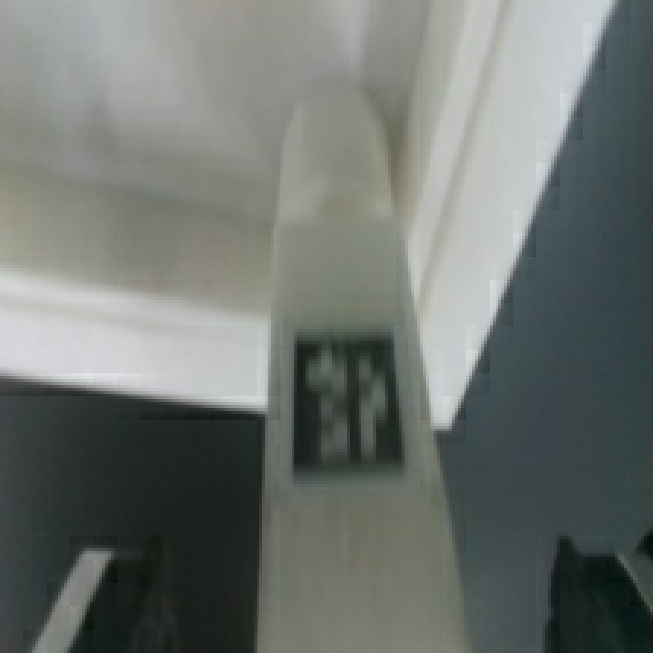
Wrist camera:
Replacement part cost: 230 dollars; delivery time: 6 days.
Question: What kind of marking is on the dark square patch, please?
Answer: Blocky, pale code-like marks

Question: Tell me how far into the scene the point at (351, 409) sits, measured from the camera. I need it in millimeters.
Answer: 80

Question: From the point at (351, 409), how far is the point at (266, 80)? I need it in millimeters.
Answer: 79

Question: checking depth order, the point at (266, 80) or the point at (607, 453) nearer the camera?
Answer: point at (266, 80)

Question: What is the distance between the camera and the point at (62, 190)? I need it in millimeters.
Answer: 149

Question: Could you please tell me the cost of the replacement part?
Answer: 230 dollars

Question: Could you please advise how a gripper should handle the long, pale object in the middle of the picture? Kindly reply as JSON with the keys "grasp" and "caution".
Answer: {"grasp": "Close the fingers evenly on its two long sides, with a gentle grip.", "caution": "Move slowly and avoid knocking the white frame-like piece behind it."}

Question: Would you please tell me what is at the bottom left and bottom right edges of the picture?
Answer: They appear to be the dark tips of the gripper's fingers.

